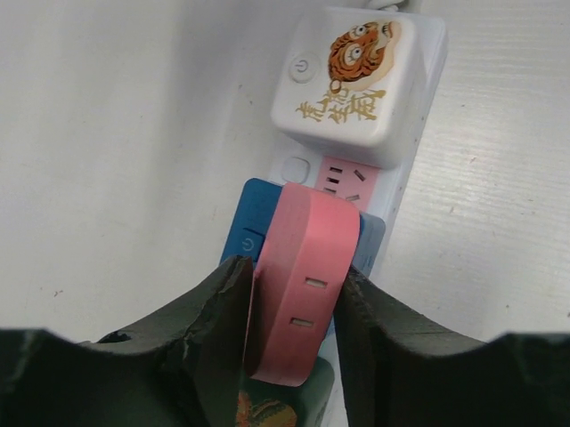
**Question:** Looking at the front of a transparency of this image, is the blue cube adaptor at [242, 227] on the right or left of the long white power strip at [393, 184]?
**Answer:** left

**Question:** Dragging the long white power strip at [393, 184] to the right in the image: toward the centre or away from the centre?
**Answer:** away from the centre

